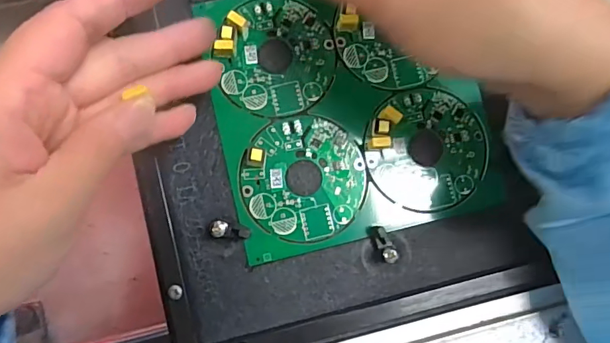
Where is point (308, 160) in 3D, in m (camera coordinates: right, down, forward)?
(0.002, -0.006, 0.252)

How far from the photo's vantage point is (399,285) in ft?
0.810

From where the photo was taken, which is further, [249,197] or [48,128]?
[249,197]

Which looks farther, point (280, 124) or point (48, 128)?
point (280, 124)

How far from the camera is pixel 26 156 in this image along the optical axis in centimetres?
16.1

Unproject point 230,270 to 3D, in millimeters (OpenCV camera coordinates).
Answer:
(-39, 52, 243)

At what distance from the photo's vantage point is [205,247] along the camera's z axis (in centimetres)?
24.3

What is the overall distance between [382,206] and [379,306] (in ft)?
0.171

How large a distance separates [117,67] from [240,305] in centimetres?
13.1

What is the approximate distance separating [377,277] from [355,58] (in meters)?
0.120

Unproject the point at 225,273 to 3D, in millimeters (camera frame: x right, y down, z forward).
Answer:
(-41, 53, 243)

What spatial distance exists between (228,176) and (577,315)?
0.601 feet

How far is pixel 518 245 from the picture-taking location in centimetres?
24.8

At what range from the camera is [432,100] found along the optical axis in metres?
0.259

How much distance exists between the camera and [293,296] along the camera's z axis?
244mm

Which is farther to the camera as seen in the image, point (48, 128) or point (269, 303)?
point (269, 303)

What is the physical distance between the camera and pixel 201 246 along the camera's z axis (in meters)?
0.244

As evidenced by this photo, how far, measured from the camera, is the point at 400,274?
0.813ft

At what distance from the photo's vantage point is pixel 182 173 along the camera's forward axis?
0.246 meters

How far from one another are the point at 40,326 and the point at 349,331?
0.743 ft

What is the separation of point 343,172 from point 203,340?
0.113 metres
